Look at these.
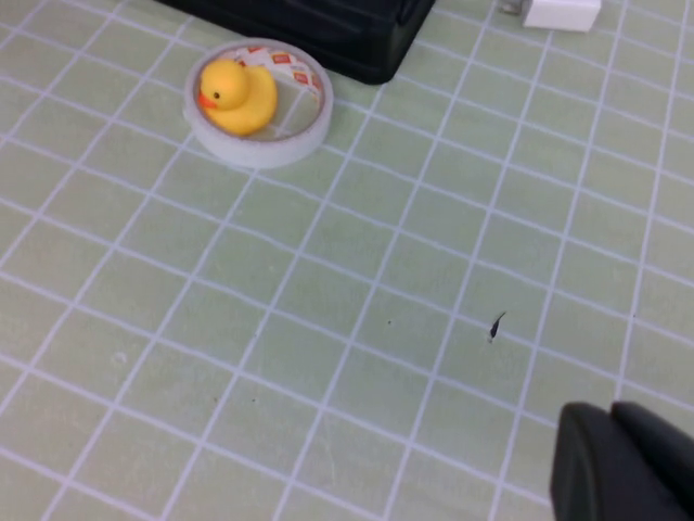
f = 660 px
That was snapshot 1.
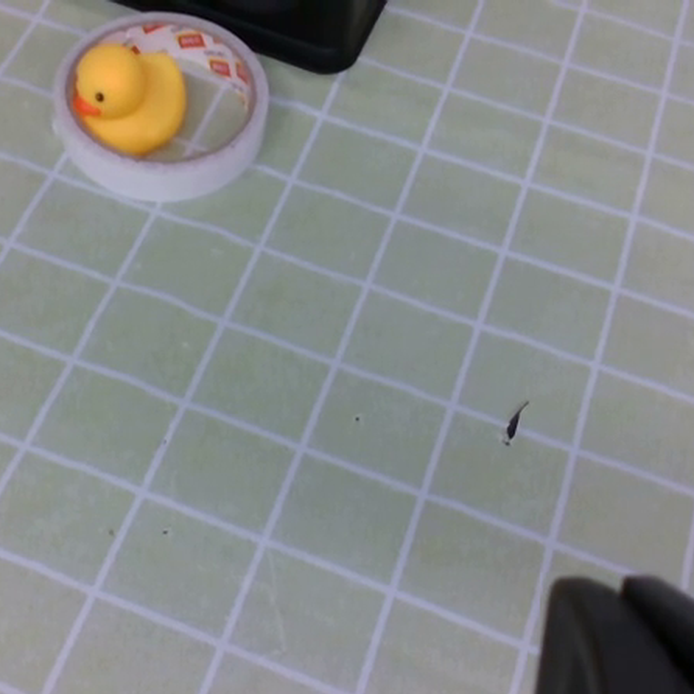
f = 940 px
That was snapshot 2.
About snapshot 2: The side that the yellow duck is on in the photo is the left.
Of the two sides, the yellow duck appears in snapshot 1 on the left.
